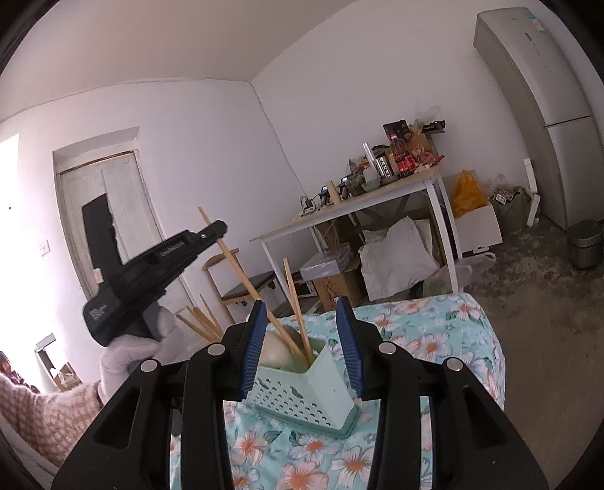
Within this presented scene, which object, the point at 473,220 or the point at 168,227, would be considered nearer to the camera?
the point at 473,220

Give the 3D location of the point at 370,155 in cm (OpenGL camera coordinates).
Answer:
(47.0, 62.3, -139.9)

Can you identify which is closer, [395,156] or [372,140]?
[395,156]

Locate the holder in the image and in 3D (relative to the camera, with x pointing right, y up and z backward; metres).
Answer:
[314,388], at (0.015, -0.145, -0.210)

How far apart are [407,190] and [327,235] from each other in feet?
4.03

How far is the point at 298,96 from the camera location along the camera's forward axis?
2.31m

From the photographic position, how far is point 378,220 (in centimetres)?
199.1

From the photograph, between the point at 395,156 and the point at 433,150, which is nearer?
the point at 395,156

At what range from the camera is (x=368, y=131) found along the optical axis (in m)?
2.00

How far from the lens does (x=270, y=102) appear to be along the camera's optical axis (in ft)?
8.43

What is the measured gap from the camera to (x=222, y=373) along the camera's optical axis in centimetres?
7.1

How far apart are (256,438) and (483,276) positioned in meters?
1.48

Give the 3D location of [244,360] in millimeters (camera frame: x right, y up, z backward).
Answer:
(-20, -41, -78)

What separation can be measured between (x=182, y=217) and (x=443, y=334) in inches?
76.40

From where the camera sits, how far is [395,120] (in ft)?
5.88

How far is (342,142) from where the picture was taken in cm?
221.6

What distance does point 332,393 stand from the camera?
0.749 feet

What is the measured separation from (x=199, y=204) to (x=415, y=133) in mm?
1936
